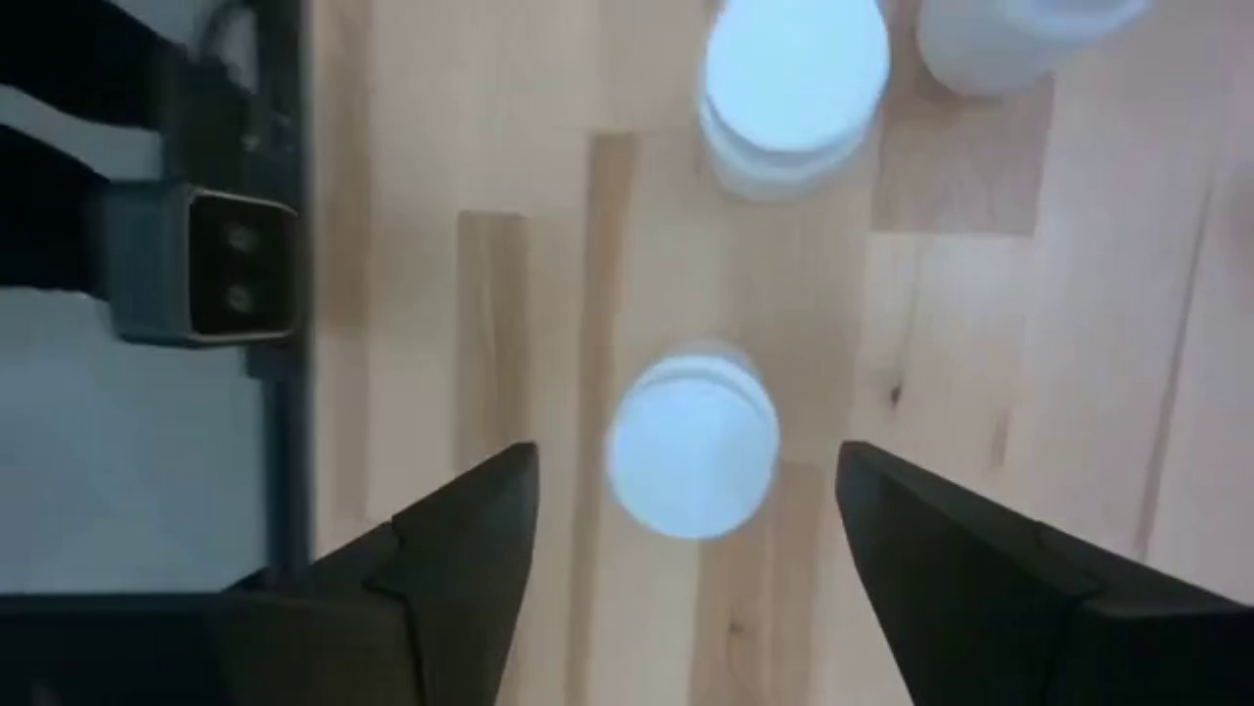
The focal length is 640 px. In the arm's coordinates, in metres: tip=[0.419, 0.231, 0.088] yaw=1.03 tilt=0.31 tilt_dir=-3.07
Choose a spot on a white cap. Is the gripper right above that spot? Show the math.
White cap: at (694, 432)
Where the gripper would land: (702, 432)
Error right in the picture ~ -0.002 m
Error up in the picture ~ -0.001 m
Picture right, in the arm's axes = (cos(yaw), sin(yaw)) = (cos(1.03), sin(1.03)) = (0.515, 0.857)
Picture up, in the arm's axes = (-sin(yaw), cos(yaw)) = (-0.857, 0.515)
Move = error right * picture right + error up * picture up = -0.002 * (0.515, 0.857) + (-0.001) * (-0.857, 0.515) = (0.000, -0.002) m
New position = tip + move = (0.419, 0.231) + (0.000, -0.002) = (0.419, 0.229) m
Length of the move = sqrt(0.000**2 + (-0.002)**2) = 0.002 m
Lined up (within 0.02 m)? 0.002 < 0.02, so yes
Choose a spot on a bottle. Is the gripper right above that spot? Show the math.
Bottle: at (994, 42)
Where the gripper would land: (702, 432)
Error right in the picture ~ 0.064 m
Error up in the picture ~ 0.087 m
Picture right, in the arm's axes = (cos(yaw), sin(yaw)) = (cos(1.03), sin(1.03)) = (0.515, 0.857)
Picture up, in the arm's axes = (-sin(yaw), cos(yaw)) = (-0.857, 0.515)
Move = error right * picture right + error up * picture up = 0.064 * (0.515, 0.857) + 0.087 * (-0.857, 0.515) = (-0.042, 0.100) m
New position = tip + move = (0.419, 0.231) + (-0.042, 0.100) = (0.377, 0.331) m
Length of the move = sqrt((-0.042)**2 + 0.100**2) = 0.108 m
Lined up (within 0.02 m)? 0.108 >= 0.02, so no
